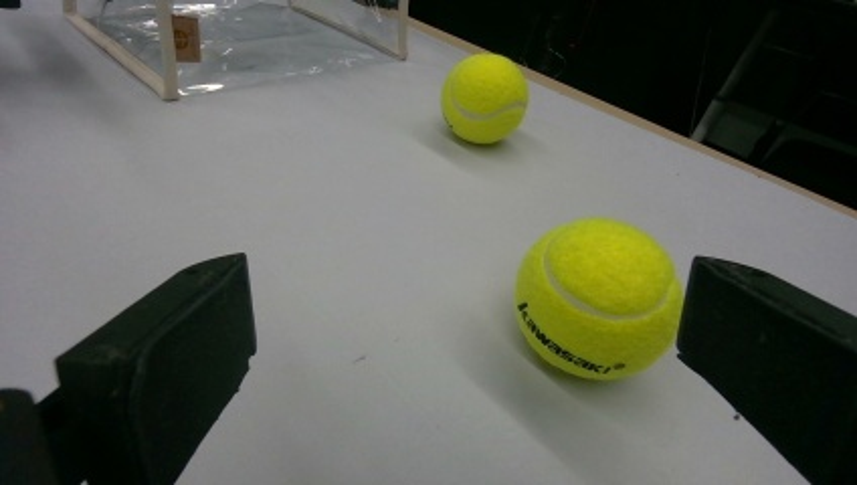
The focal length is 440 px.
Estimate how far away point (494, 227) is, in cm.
26.9
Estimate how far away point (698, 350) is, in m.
0.09
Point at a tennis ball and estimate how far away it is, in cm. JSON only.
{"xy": [599, 298], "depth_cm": 15.6}
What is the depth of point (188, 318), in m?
0.07
